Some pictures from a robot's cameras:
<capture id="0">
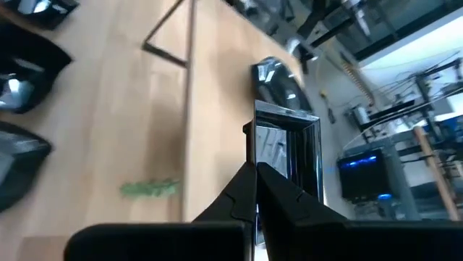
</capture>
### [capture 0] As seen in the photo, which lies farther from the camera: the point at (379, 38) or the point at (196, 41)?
point at (379, 38)

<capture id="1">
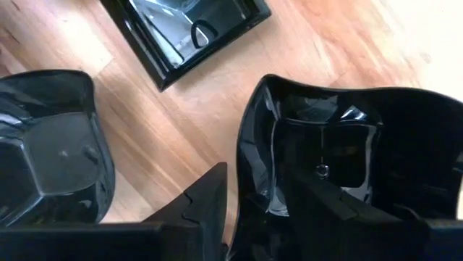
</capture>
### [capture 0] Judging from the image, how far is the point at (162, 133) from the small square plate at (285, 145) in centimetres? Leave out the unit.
24.0

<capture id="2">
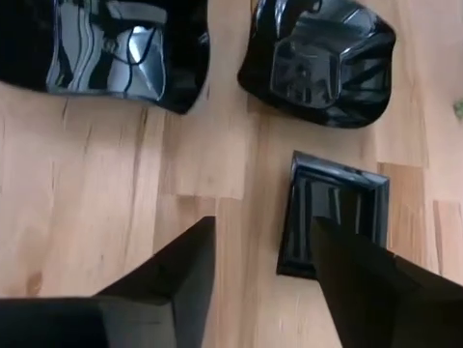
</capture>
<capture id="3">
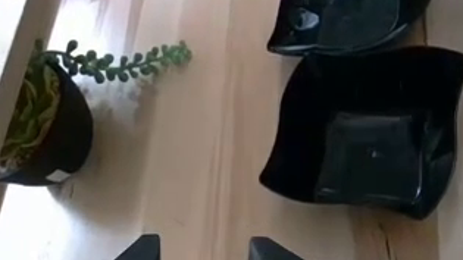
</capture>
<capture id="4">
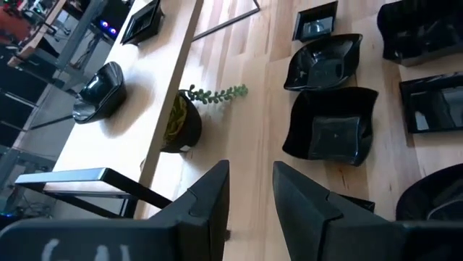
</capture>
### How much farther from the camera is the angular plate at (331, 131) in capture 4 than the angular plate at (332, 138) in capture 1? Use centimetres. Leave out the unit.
18.1

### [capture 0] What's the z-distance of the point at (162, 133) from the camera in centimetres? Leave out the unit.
33.2

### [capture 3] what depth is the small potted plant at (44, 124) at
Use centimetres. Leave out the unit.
32.7

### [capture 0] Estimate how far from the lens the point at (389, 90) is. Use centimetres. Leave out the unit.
401.5

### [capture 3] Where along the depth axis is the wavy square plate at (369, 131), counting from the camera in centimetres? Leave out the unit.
28.6

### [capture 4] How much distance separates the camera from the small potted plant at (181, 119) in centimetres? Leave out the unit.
35.9

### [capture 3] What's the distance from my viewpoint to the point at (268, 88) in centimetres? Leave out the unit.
33.1

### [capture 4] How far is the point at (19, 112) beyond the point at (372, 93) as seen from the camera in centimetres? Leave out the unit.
331.1

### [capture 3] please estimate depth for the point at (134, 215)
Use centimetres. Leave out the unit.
32.9

